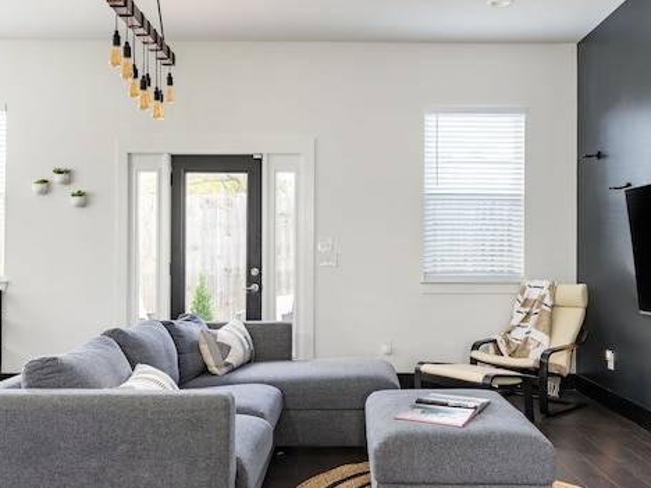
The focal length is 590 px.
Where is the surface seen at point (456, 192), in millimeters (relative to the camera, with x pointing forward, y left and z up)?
(5061, -1145, 448)

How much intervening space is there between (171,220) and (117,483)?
333 cm

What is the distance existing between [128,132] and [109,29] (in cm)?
82

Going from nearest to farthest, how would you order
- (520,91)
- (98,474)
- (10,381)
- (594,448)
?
(98,474) → (10,381) → (594,448) → (520,91)

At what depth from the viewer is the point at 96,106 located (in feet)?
16.9

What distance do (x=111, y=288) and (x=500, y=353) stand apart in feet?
10.8

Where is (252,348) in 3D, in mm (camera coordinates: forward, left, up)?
(4078, 497, -716)

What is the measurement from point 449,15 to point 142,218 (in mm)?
3015

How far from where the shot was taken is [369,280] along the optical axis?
503cm

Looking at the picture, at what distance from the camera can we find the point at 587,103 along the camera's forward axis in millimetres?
4780

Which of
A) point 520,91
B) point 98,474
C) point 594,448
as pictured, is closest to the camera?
point 98,474

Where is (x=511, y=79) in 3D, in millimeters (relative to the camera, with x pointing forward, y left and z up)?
(5013, -1607, 1419)

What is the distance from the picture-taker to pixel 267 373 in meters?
3.62

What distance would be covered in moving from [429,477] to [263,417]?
3.12 feet

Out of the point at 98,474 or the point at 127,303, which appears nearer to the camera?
the point at 98,474

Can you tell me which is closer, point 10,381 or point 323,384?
point 10,381

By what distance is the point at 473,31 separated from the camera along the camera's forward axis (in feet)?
15.6

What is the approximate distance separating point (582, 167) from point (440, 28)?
1665 millimetres

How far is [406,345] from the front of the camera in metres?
5.00

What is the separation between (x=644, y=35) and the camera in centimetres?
384

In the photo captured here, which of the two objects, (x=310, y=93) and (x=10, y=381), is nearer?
(x=10, y=381)

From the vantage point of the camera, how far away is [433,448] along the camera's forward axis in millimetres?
2233

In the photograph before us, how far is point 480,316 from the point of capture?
4982 millimetres
